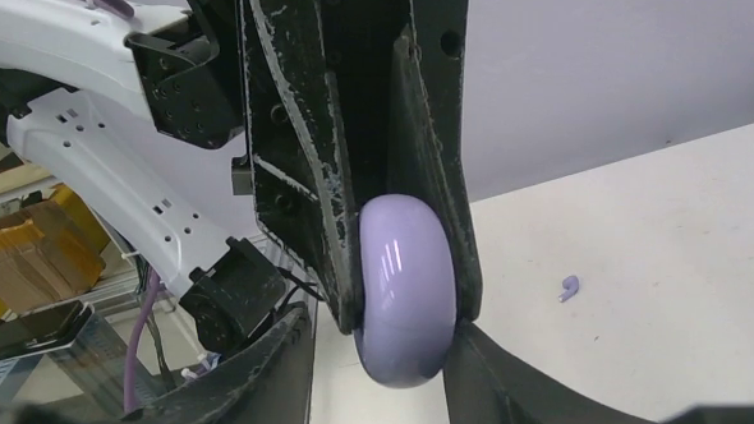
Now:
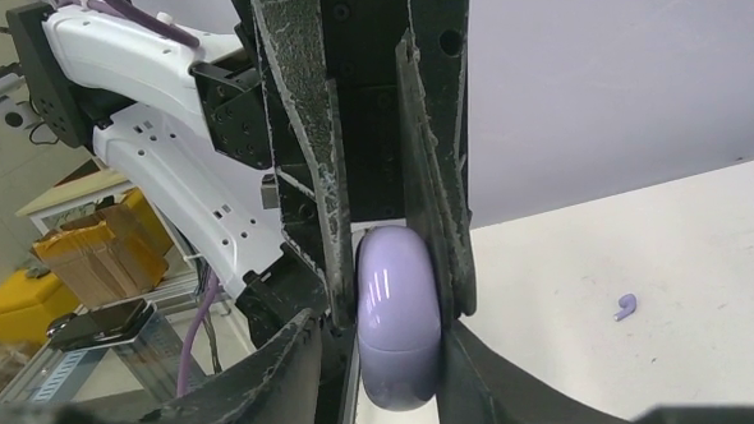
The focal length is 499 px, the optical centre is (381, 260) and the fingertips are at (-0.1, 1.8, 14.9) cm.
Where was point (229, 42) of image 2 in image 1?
[166, 13]
